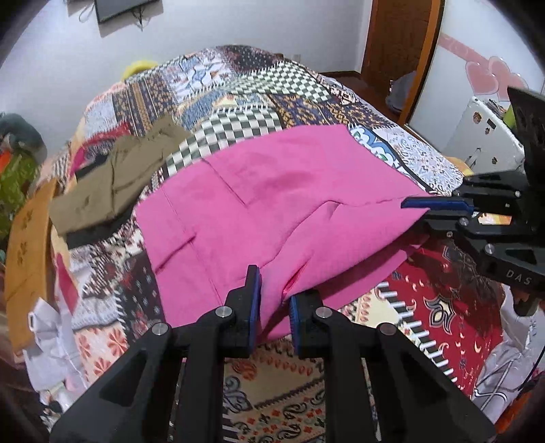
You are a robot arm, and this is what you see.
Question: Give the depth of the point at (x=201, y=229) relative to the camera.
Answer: 163 mm

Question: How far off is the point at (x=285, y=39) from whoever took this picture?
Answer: 1257 mm

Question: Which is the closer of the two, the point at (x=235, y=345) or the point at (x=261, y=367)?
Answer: The point at (x=235, y=345)

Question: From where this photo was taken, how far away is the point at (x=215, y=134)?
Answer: 285 mm

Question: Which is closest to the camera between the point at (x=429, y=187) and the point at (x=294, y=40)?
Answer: The point at (x=429, y=187)

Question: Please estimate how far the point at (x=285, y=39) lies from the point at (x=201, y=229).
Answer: 1860 mm

